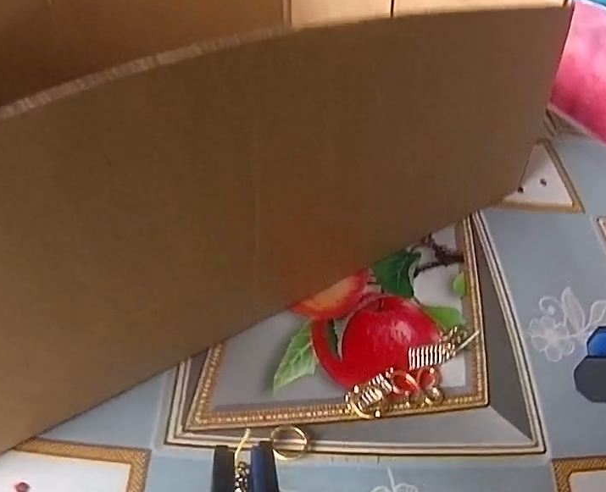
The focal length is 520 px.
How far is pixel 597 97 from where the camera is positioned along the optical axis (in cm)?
38.4

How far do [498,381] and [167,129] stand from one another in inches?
5.95

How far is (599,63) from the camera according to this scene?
40.1cm

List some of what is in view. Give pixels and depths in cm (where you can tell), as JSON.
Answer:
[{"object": "gold ring", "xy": [289, 441]}, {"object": "small dark charm", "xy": [242, 483]}, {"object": "open cardboard box", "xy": [149, 208], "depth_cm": 13.6}]

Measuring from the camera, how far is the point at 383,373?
190 millimetres

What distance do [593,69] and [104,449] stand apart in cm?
47.0

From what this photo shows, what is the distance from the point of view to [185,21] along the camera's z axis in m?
0.328

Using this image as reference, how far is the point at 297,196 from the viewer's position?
169mm

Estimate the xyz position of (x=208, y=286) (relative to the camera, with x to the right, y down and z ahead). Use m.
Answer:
(-0.031, 0.013, 0.171)

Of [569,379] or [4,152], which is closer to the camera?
[4,152]

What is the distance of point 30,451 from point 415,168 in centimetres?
17.9

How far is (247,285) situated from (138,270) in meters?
0.047

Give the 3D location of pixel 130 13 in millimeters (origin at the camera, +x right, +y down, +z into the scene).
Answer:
(-104, -154, 301)

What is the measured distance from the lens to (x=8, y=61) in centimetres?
26.5

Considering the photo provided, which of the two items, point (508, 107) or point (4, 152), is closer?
point (4, 152)

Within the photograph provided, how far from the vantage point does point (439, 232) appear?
249 millimetres

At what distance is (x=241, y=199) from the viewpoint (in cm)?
15.5
